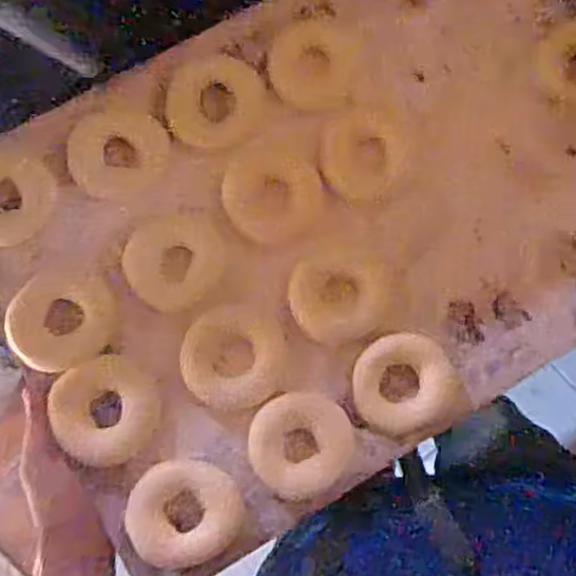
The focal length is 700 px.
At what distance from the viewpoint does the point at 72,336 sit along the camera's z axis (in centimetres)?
62.8

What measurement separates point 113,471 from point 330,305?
232 millimetres

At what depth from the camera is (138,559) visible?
60.4 centimetres

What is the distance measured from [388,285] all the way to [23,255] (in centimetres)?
32.0

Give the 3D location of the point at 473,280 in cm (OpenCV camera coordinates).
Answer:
(17.0, -0.7, 63.0)

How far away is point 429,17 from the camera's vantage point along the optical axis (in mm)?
655

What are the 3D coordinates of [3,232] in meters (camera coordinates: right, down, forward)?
(-0.245, -0.049, 0.629)

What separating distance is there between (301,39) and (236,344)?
289mm

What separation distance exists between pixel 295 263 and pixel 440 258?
132mm

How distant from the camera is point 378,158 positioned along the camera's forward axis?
63.8 cm

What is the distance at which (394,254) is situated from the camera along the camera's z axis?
629mm

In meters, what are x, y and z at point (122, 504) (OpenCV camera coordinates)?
(-0.138, 0.183, 0.616)

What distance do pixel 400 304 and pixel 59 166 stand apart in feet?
1.067

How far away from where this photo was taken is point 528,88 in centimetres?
64.8

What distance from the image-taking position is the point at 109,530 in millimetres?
613

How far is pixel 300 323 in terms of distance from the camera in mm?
621

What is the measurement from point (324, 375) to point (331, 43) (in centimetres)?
30.8

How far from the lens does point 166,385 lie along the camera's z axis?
625 millimetres
